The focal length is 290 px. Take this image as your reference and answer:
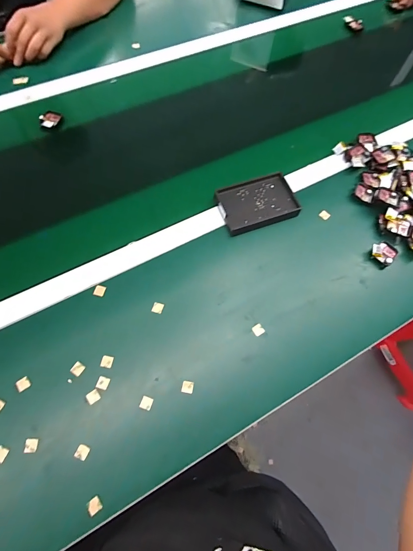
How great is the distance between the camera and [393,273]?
0.515 meters

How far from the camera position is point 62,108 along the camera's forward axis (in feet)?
2.189

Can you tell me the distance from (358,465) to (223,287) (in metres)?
1.032

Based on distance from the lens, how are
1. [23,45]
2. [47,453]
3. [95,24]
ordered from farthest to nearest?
[95,24] → [23,45] → [47,453]

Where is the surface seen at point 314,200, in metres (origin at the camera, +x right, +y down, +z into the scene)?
(0.205, -0.143, 0.557)

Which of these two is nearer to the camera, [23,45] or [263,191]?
[263,191]

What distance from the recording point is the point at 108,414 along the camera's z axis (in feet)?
1.346

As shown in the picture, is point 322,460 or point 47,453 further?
point 322,460

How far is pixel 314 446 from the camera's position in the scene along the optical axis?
1.118 m

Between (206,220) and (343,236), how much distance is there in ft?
0.824

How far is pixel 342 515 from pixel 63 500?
3.559ft

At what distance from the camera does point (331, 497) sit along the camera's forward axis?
1.055m

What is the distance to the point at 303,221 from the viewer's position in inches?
21.22

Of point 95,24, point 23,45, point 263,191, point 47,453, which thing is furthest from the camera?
point 95,24

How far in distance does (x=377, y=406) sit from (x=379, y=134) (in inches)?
37.48

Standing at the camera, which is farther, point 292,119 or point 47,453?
point 292,119

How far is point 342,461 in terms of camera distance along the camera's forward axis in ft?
3.569

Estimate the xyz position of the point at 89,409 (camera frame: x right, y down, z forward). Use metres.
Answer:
(-0.163, 0.187, 0.410)

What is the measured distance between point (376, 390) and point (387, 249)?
0.819 metres

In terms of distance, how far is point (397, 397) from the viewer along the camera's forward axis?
105.9cm

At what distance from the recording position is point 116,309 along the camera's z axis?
46.0 cm

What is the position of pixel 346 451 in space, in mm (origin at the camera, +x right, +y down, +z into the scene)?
(523, 656, 1094)

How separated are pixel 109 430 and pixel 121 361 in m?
0.092
